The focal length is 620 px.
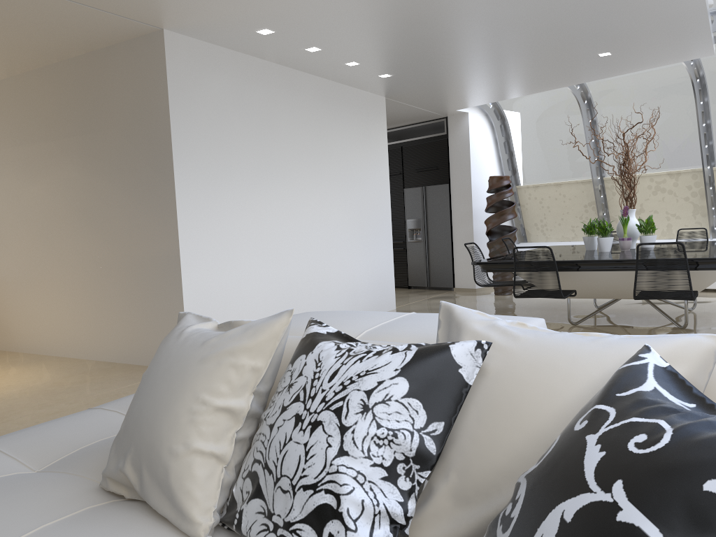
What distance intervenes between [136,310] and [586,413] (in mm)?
5272

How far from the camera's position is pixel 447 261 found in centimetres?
1048

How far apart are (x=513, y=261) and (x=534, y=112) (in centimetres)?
507

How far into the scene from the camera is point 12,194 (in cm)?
656

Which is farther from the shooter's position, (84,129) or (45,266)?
(45,266)

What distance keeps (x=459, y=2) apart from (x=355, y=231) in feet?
11.0

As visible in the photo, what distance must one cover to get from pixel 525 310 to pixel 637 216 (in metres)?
3.09

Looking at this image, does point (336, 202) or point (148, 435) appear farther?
point (336, 202)

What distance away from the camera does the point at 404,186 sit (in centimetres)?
1104

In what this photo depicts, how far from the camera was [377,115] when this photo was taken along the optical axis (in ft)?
27.0

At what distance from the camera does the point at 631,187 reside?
6734mm

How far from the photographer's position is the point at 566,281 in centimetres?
606

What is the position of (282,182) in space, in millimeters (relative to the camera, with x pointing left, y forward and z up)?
(796, 6507, 899)

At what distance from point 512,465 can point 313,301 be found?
19.2 feet

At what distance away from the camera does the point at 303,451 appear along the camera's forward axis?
125 cm

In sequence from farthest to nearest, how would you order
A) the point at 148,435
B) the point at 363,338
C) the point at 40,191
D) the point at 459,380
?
the point at 40,191, the point at 363,338, the point at 148,435, the point at 459,380

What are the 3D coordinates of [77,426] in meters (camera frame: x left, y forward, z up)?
(1.02, 2.26, -0.58)

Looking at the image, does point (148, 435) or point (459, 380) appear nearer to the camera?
point (459, 380)

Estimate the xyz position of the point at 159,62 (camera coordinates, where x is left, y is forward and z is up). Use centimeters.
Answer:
(168, 525, 174)

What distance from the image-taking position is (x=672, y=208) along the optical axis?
912 cm

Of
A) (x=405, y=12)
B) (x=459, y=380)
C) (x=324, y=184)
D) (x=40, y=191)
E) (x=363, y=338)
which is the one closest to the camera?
(x=459, y=380)

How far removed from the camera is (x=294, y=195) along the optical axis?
6689 millimetres

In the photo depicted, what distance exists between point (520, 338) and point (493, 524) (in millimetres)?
416
